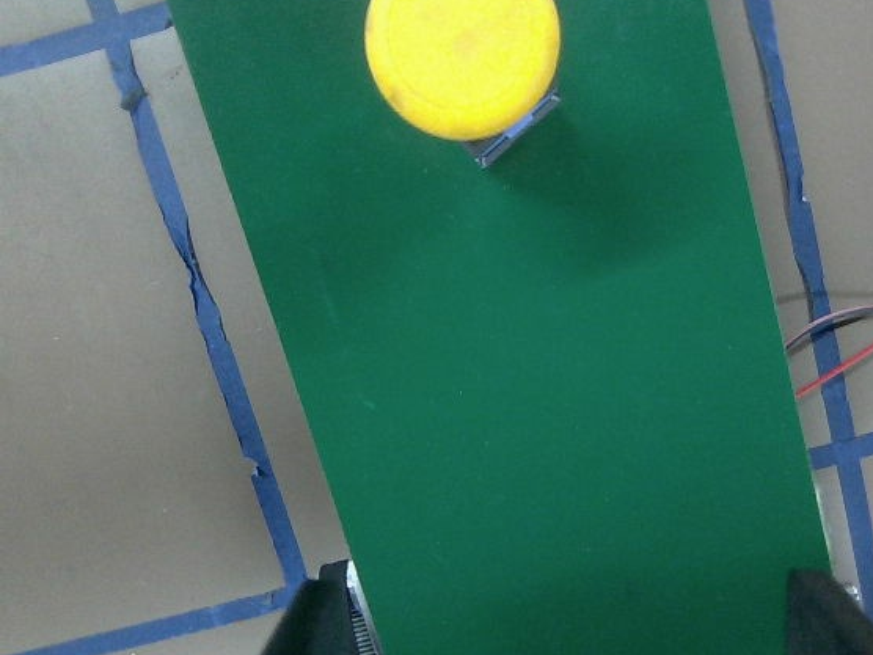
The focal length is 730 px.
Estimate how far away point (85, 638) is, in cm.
31.2
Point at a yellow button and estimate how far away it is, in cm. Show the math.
Location: (462, 22)
Endpoints: (366, 45), (558, 45)
Apparent size = 558 - 366 = 192 px
True size ≈ 3.9 cm
Depth = focal length · true size / apparent size = 730 · 3.9 / 192 = 14.8 cm
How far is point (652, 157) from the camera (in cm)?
21.3
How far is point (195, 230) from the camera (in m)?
0.285
